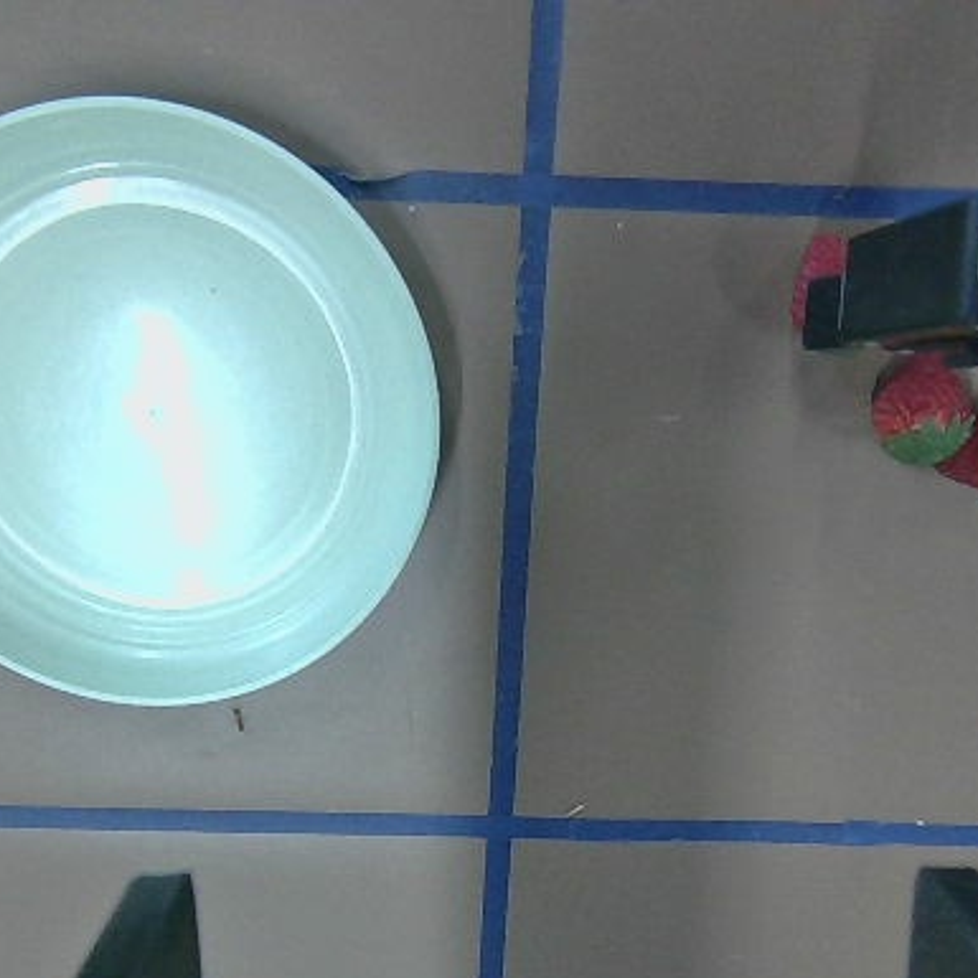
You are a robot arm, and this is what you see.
Query: If this photo were mirrored horizontally, on which side of the strawberry at pixel (x=918, y=405) would the gripper appear, right or left?
Result: right
Query: Which side, left or right, should the arm veer to deliberately nudge the strawberry at pixel (x=918, y=405)?
Result: right
Query: If you cut the picture in two and binned the half without the plate at pixel (x=133, y=405), which half, right or left, did you bin?
Result: right
